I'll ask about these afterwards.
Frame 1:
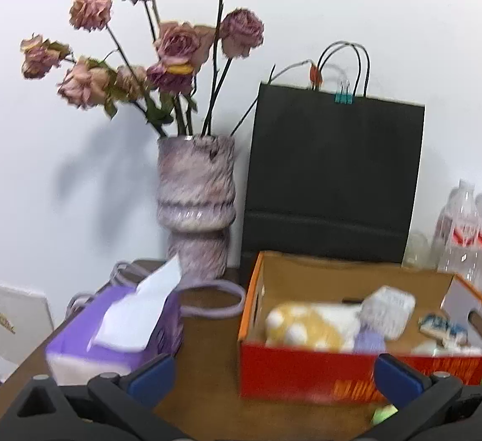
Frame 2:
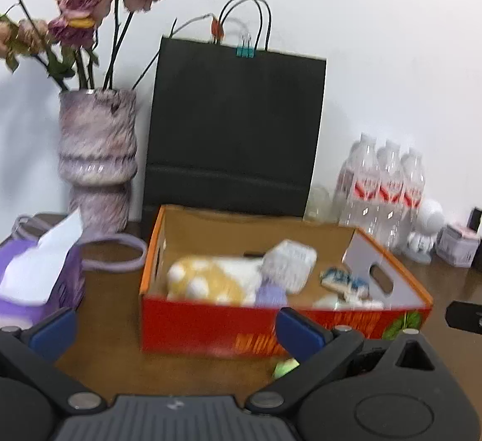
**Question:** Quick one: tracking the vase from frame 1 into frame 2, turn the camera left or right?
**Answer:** Left.

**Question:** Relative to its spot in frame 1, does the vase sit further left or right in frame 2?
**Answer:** Left.

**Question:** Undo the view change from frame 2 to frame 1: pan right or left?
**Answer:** Right.

